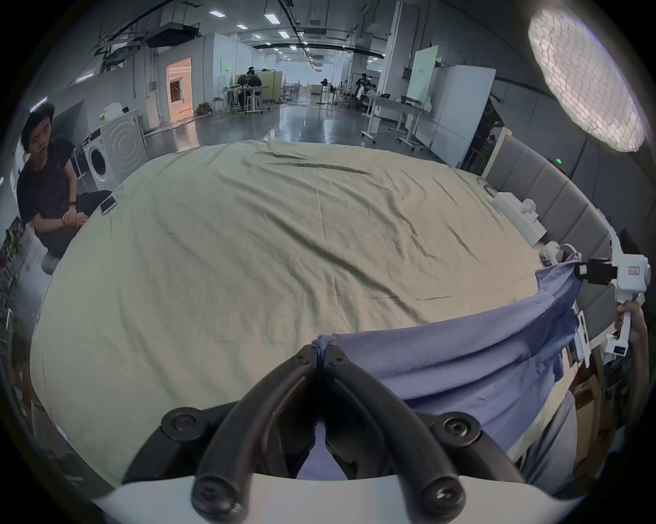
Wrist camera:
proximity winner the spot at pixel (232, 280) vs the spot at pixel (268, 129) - The spot at pixel (232, 280).
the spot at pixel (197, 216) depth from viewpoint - 0.361 metres.
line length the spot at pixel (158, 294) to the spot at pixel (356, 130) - 3.935 metres.
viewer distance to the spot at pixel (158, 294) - 0.237 metres.
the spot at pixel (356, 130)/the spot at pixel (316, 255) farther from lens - The spot at pixel (356, 130).
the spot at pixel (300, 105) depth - 4.576 metres.
